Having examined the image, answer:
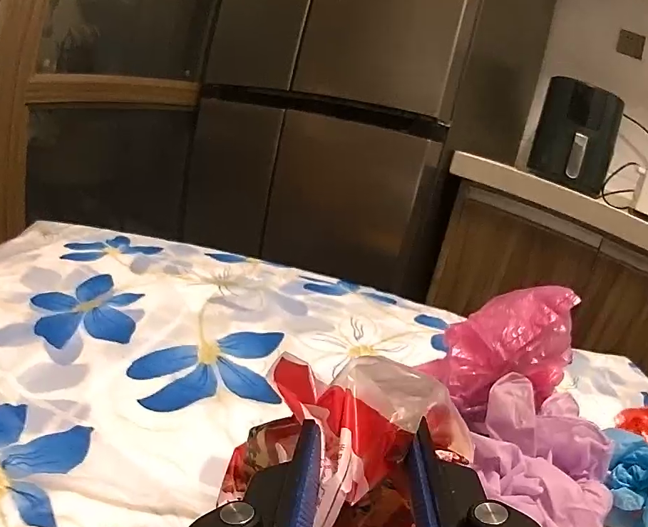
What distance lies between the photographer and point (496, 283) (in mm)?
853

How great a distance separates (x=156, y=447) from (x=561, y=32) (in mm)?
1508

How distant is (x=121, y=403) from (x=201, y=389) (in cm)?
4.8

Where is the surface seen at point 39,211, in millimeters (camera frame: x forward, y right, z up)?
(930, -722, 157)

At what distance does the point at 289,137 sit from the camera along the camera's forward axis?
37.27 inches

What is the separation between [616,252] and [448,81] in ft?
1.476

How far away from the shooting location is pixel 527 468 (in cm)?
16.3

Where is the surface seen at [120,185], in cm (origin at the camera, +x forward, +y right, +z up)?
(112.1, -57.2, 23.5)

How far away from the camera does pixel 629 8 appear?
0.954 metres

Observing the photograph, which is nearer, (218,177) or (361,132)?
(361,132)

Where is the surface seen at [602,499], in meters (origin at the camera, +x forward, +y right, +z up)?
(0.157, 0.136, -0.112)

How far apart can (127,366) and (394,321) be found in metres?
0.222

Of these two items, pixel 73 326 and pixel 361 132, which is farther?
pixel 361 132

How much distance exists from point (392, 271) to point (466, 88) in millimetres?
406

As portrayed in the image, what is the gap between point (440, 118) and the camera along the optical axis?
759 millimetres

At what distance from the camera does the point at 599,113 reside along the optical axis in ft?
3.044

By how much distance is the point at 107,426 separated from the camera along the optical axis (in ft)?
0.613

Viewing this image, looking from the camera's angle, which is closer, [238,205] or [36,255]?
[36,255]

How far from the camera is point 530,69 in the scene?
1085mm

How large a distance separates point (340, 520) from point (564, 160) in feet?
3.557

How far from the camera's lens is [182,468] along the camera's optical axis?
17.6cm

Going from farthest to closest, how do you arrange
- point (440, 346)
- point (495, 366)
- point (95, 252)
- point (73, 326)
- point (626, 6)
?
point (626, 6) → point (95, 252) → point (440, 346) → point (73, 326) → point (495, 366)

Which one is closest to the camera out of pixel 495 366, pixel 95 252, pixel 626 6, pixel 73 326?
pixel 495 366
